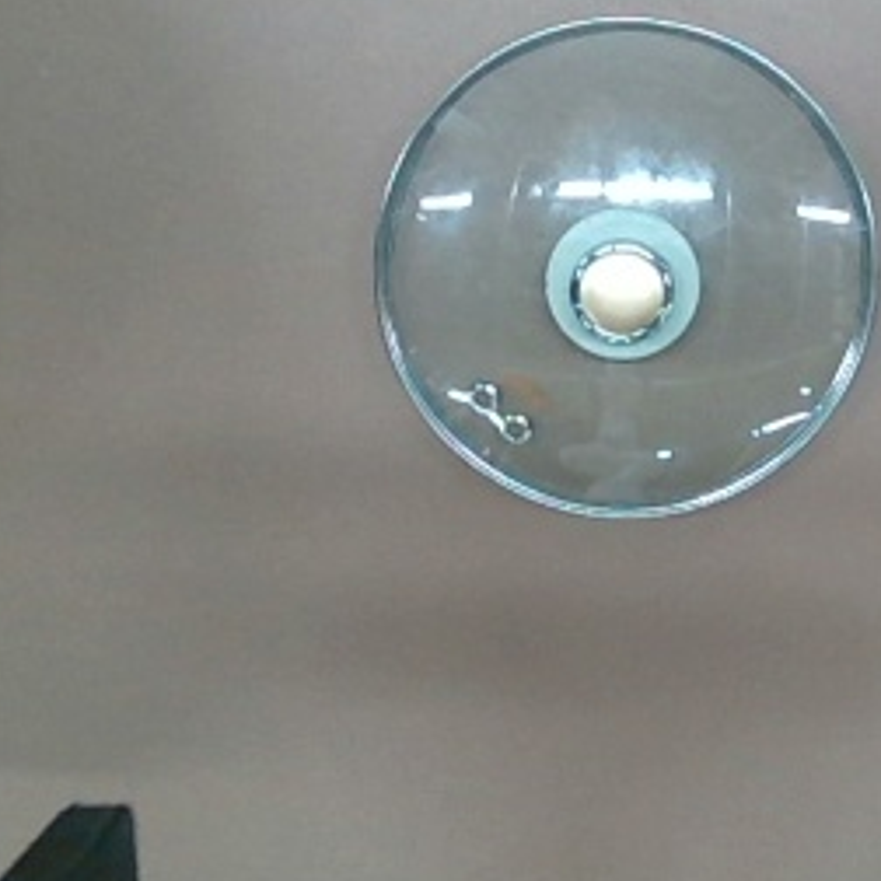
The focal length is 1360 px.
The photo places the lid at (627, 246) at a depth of 24.4 in.
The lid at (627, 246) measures 9.4 in across.
